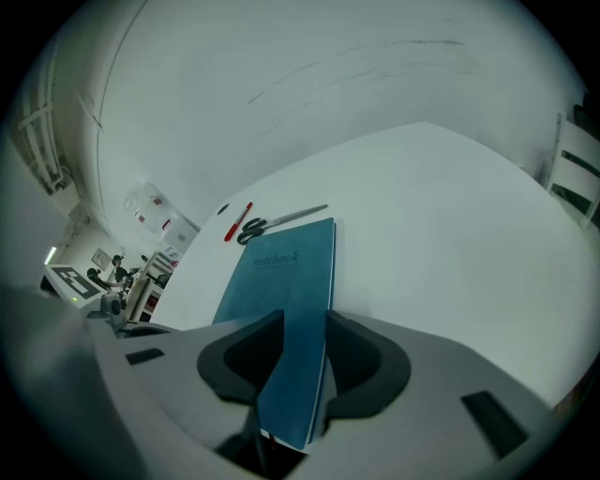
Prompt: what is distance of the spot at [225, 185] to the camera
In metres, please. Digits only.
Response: 0.807

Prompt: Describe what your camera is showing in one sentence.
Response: A gripper's dark jaws are over a teal notebook on a white table, with scissors and a red pen lying near its far end.

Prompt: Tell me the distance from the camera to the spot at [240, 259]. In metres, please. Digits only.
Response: 0.188

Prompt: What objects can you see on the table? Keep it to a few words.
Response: Notebook, scissors, red pen, small dark object

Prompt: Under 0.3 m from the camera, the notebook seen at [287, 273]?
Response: Yes.

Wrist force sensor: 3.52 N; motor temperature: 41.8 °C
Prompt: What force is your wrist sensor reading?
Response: My wrist force sensor reads 3.52 N.

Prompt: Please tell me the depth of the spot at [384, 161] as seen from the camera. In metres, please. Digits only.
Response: 0.219

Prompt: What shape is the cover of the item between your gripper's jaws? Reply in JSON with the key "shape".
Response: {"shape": "rectangle"}

